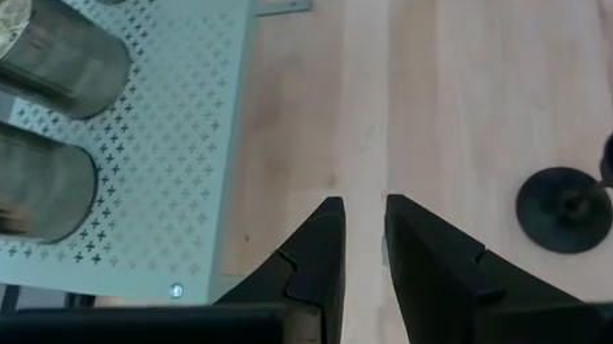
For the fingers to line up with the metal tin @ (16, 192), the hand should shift 19.5 centimeters left.
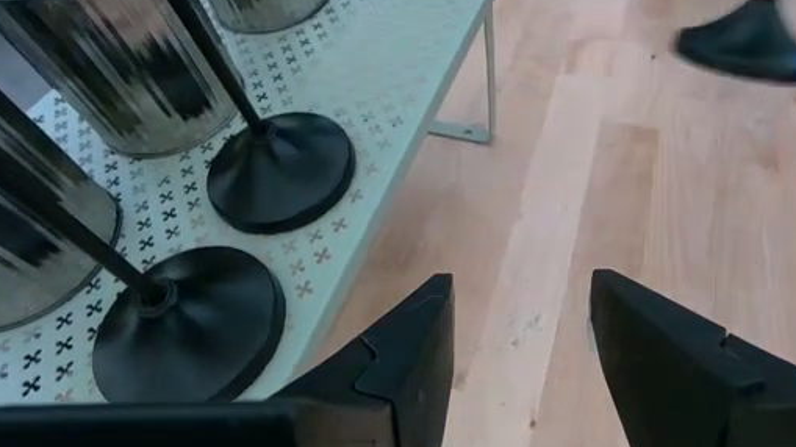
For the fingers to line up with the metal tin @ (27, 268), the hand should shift 17.9 centimeters left.
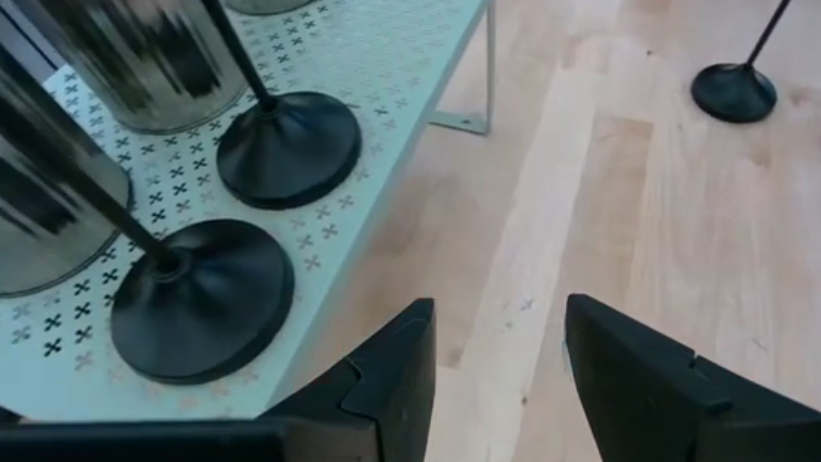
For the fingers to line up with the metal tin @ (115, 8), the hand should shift 14.5 centimeters left.
